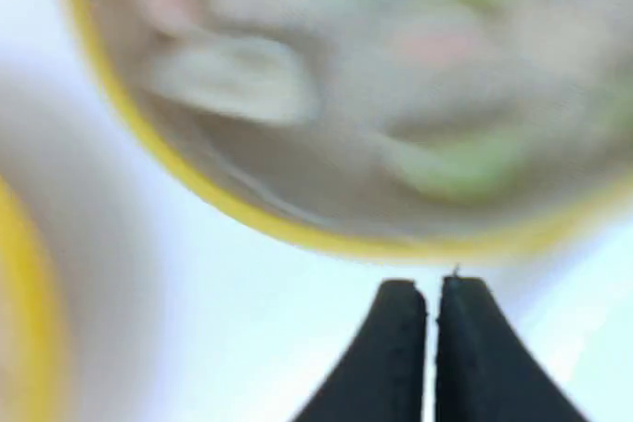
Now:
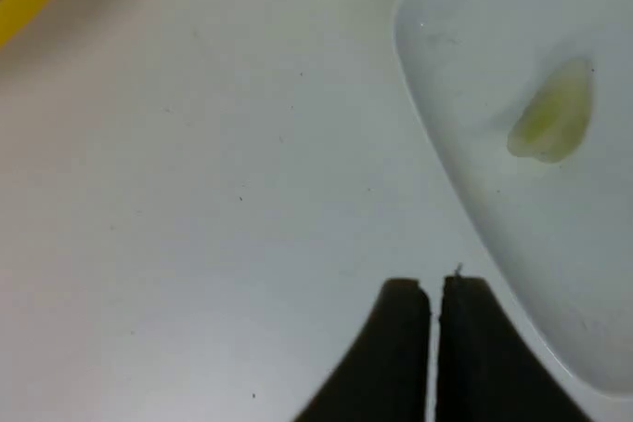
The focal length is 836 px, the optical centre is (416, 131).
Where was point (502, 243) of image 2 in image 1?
out of view
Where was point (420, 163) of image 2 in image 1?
out of view
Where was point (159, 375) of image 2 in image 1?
out of view
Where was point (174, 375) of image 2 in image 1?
out of view
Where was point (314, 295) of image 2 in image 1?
out of view
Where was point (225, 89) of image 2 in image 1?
out of view
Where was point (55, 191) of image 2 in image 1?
out of view
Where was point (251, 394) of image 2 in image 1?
out of view
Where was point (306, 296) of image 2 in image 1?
out of view
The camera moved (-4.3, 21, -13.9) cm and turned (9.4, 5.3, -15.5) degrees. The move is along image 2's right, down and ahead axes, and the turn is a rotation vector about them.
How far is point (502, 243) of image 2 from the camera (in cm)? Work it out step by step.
Same point in image 1: out of view, so can't triangulate
Estimated depth ≈ 41.3 cm
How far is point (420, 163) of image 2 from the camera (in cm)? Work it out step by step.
Same point in image 1: out of view, so can't triangulate
Estimated depth ≈ 42.4 cm
